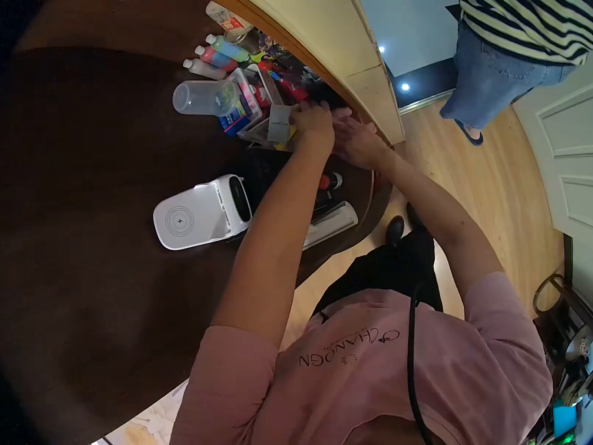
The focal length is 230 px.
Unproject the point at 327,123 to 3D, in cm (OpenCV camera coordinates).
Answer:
(5.4, -17.9, 38.4)

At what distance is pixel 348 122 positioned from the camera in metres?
0.481

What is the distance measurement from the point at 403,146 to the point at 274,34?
43.87 inches

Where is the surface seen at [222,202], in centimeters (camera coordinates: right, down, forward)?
(-11.6, -3.1, 34.5)

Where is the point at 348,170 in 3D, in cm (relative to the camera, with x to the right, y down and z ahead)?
(12.3, -12.4, 52.7)

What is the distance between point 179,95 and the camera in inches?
13.74

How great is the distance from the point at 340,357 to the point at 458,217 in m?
0.263

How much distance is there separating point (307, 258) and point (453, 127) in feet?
3.492

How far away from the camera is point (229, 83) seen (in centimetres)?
44.3

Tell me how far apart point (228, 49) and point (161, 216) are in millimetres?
414

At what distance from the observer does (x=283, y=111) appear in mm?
481

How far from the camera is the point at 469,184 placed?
971 millimetres

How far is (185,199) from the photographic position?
1.036 ft

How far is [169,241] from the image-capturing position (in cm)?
29.1

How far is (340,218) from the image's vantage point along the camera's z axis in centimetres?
50.1

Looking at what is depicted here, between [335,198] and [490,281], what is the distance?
41.3 centimetres

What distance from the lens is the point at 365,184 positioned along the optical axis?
52.4 centimetres

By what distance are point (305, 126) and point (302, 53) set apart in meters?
0.149
